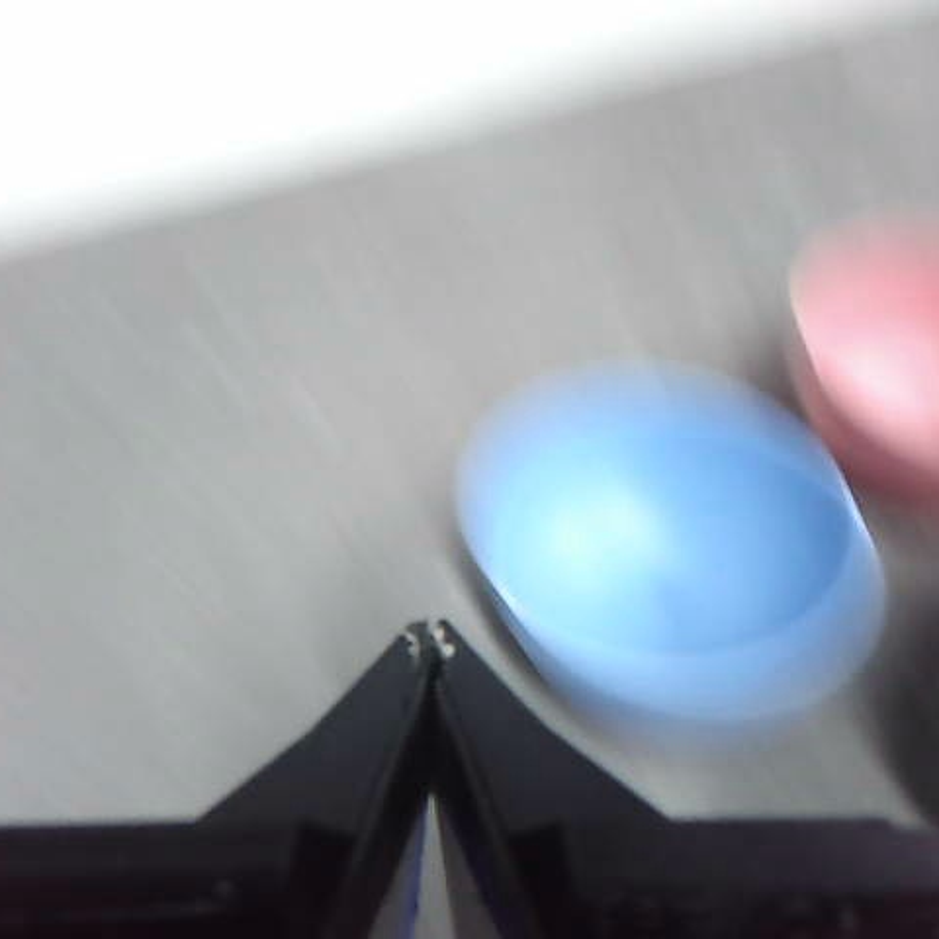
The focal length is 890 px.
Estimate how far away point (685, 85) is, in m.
0.80
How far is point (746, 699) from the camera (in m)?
0.37
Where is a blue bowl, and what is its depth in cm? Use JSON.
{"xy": [670, 542], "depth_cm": 41.5}
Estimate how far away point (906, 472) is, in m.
0.40
